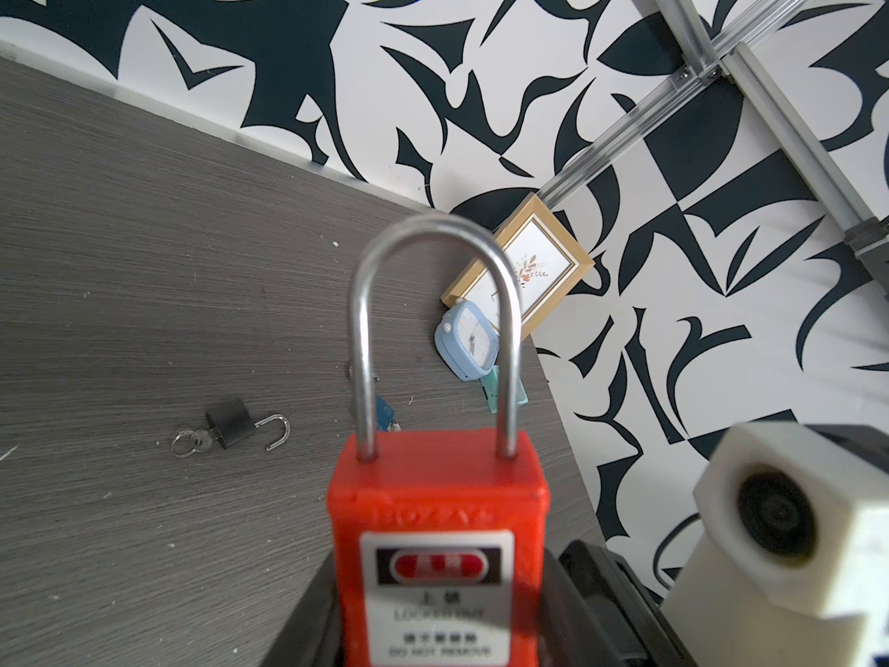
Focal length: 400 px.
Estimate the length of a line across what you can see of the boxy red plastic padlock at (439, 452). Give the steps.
Physical size ≈ 3.7 cm
Edges: (341, 455), (535, 451)
Size in the image = √((535 − 341)² + (455 − 451)²) = 194 px
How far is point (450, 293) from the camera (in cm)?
60.2
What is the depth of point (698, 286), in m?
0.624
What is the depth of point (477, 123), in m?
0.626
